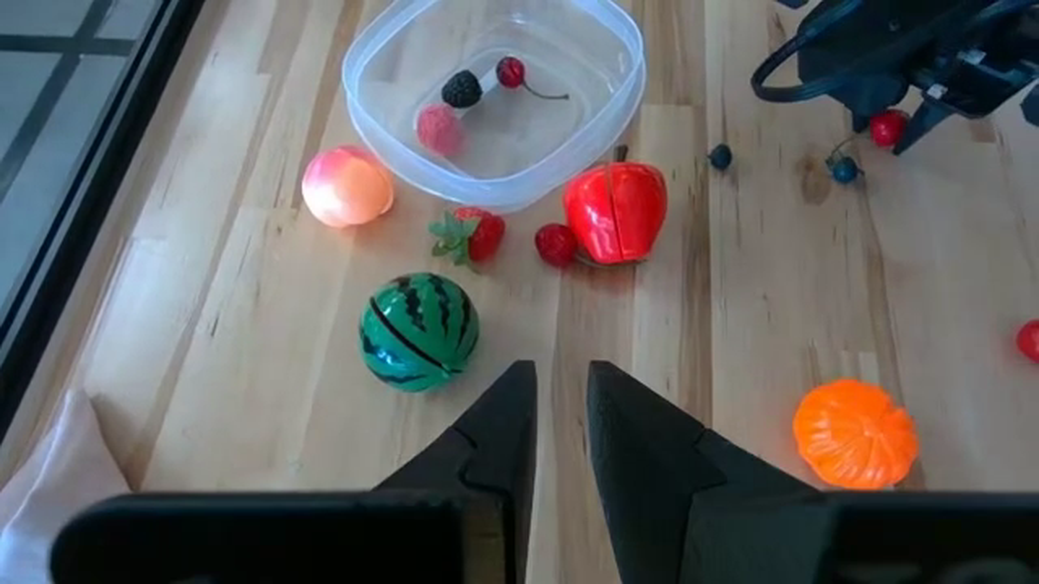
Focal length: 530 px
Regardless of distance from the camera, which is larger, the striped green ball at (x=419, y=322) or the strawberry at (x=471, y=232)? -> striped green ball
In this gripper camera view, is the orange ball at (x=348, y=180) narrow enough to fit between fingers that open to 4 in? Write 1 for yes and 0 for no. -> 1
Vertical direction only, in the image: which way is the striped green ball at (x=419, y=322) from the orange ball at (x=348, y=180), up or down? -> down
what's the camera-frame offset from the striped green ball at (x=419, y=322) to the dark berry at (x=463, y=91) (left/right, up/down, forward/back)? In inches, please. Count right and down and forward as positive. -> 0.4, -5.9, 4.0
